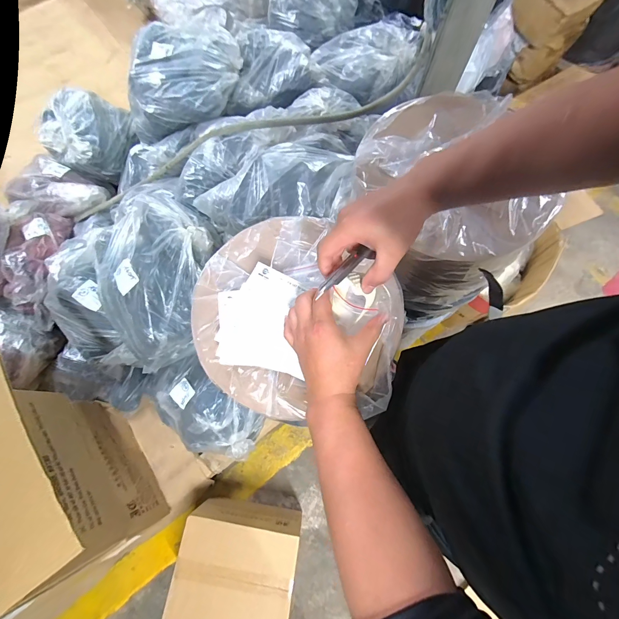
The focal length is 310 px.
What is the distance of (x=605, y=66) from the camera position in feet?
4.526

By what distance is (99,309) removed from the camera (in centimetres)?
88.5

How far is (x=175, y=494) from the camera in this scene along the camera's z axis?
1.017m

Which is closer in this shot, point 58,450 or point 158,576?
point 58,450

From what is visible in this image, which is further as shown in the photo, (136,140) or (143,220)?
(136,140)

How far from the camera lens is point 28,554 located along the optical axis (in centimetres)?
48.1

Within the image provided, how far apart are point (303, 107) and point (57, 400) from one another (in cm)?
104.7

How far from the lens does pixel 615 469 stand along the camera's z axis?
16.3 cm

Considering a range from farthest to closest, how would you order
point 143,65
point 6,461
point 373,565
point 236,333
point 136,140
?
1. point 136,140
2. point 143,65
3. point 6,461
4. point 236,333
5. point 373,565

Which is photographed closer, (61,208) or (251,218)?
(251,218)

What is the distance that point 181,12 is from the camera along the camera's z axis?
139.5cm

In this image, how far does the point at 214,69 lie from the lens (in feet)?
3.374

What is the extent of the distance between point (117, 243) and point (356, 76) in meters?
0.839

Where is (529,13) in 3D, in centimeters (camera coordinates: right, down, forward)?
(74.2, -99.8, 105.6)

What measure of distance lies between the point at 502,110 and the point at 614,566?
610mm

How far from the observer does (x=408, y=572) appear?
22.5 cm

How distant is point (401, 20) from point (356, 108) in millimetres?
617

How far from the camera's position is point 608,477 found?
16.6 cm

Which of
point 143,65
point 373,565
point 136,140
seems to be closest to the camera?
point 373,565

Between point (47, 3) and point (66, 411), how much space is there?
2145 millimetres

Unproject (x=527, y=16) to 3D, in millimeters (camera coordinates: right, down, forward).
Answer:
(743, -997, 1067)

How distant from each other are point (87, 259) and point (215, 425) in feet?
1.957

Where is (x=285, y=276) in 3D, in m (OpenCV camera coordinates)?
(-0.036, -0.049, 0.466)
